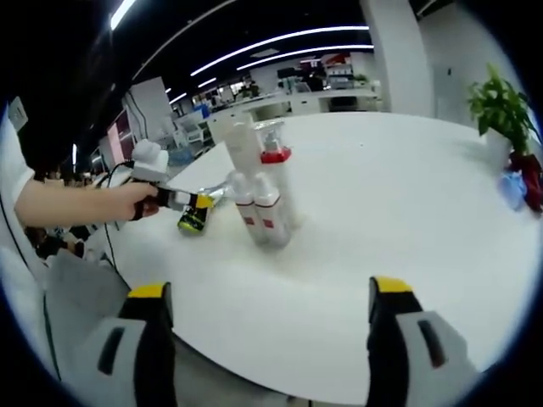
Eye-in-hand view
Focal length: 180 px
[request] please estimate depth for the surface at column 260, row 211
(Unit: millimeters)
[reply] Roughly 230 millimeters.
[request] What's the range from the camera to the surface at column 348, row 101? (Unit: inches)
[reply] I'd say 96 inches.
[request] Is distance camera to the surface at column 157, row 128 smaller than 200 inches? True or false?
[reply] true
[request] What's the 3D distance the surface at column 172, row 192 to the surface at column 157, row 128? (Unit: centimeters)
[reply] approx 468 centimeters
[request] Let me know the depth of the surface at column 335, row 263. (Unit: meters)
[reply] 0.22 meters.
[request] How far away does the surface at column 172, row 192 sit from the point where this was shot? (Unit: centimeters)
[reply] 29 centimeters.
